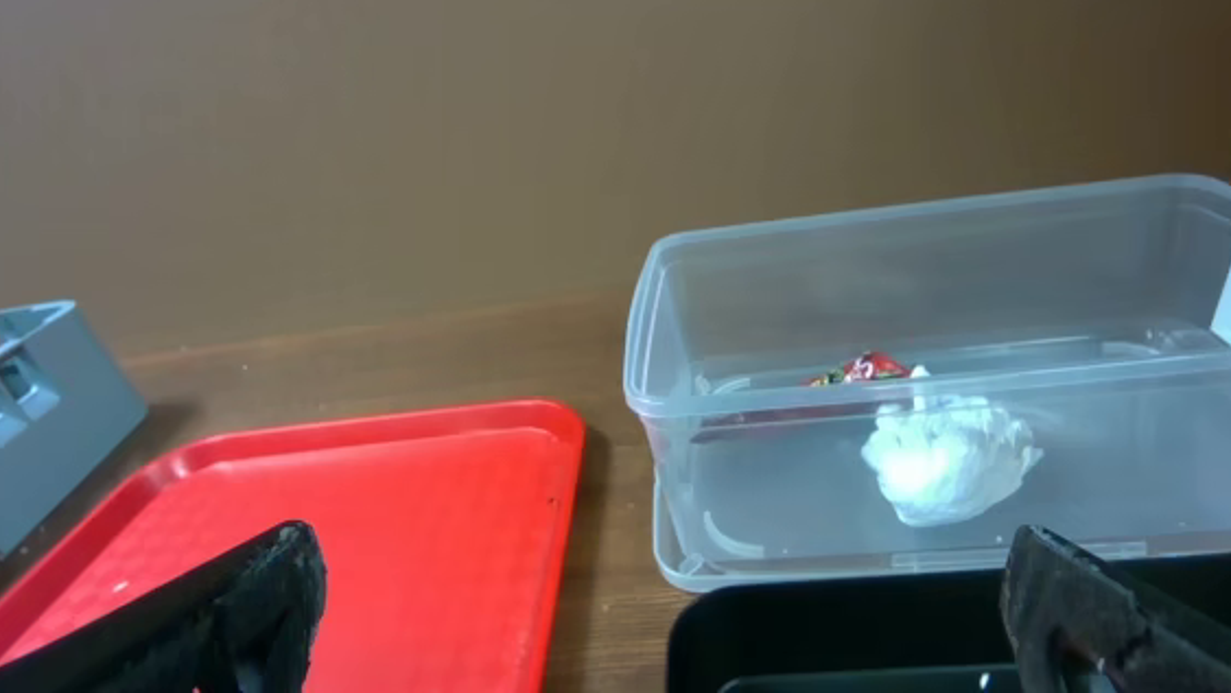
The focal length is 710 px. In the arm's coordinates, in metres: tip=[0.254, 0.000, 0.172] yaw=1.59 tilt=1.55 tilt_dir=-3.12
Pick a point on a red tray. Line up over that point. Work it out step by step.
Red tray: at (429, 492)
Going straight down, the gripper lands: below the image
Gap right in the image: about -0.168 m
Gap up in the image: about 0.252 m
Image right, in the arm's axes = (cos(yaw), sin(yaw)) = (cos(1.59), sin(1.59)) = (-0.019, 1.000)
Image up, in the arm's axes = (-sin(yaw), cos(yaw)) = (-1.000, -0.019)
Move = gap right * image right + gap up * image up = -0.168 * (-0.019, 1.000) + 0.252 * (-1.000, -0.019) = (-0.249, -0.173) m
New position = tip + move = (0.254, 0.000) + (-0.249, -0.173) = (0.005, -0.173) m
Length of the move = sqrt((-0.249)^2 + (-0.173)^2) = 0.303 m
Lined up before moving (within 0.02 m)? 0.303 >= 0.02, so no
